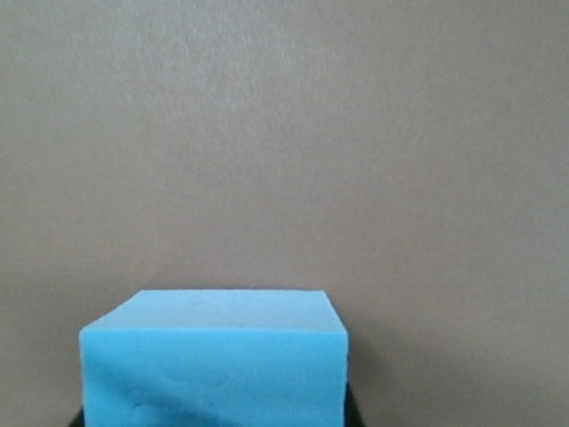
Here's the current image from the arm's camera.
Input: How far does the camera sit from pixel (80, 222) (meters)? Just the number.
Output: 0.174
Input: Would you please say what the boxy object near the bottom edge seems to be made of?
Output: It looks like it is made of smooth plastic or a similar material, though the photo alone can't confirm that.
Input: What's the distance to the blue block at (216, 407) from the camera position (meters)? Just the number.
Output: 0.120
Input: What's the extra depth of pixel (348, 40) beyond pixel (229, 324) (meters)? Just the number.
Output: 0.051
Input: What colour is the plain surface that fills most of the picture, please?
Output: The surface is a greyish brown.
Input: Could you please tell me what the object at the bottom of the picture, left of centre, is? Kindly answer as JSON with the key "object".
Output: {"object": "block"}
